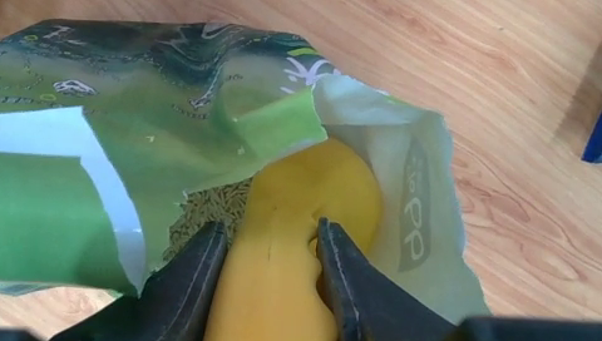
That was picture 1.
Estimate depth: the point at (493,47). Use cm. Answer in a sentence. The distance from the camera to the point at (493,47) comes out to 36 centimeters.
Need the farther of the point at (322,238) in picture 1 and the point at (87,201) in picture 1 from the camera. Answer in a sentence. As for the point at (322,238) in picture 1 and the point at (87,201) in picture 1, the farther away is the point at (322,238) in picture 1.
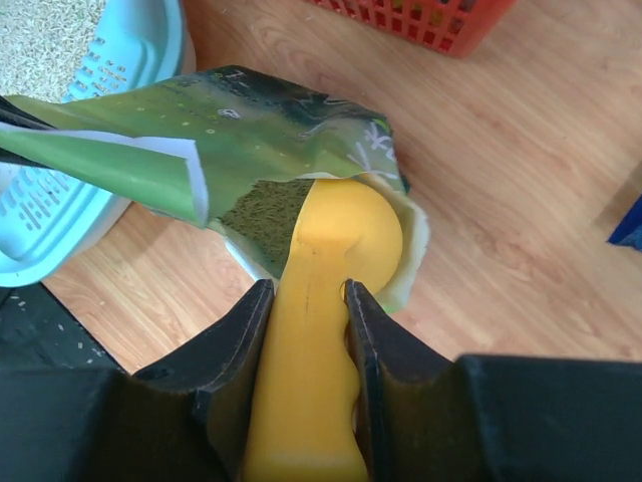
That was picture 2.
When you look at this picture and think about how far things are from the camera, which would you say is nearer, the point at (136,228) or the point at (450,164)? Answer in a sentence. Of the two, the point at (136,228) and the point at (450,164), the one nearest the camera is the point at (450,164).
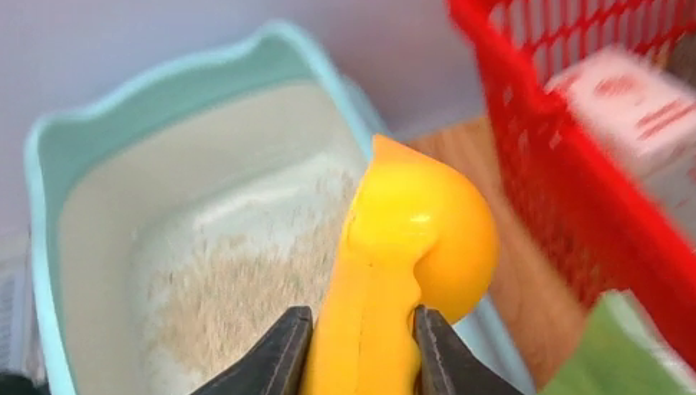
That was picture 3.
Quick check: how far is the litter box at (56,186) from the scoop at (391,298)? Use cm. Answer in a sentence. The straight-line distance between the litter box at (56,186) and the scoop at (391,298) is 50 centimeters.
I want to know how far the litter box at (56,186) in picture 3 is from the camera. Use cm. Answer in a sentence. The distance from the camera to the litter box at (56,186) in picture 3 is 56 centimeters.
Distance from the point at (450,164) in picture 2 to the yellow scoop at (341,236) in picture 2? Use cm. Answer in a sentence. Measured point to point, the yellow scoop at (341,236) in picture 2 and the point at (450,164) in picture 2 are 26 centimeters apart.
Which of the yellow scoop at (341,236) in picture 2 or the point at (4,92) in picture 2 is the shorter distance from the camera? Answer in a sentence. Of the yellow scoop at (341,236) in picture 2 and the point at (4,92) in picture 2, the shallower in depth is the yellow scoop at (341,236) in picture 2.
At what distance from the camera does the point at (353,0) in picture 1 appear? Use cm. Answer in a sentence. The estimated depth of the point at (353,0) in picture 1 from the camera is 35 centimeters.
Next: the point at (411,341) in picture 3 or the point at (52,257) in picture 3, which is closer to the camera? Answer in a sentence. Looking at the point at (411,341) in picture 3 and the point at (52,257) in picture 3, the camera sits closer to the point at (411,341) in picture 3.
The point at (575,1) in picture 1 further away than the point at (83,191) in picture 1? Yep.
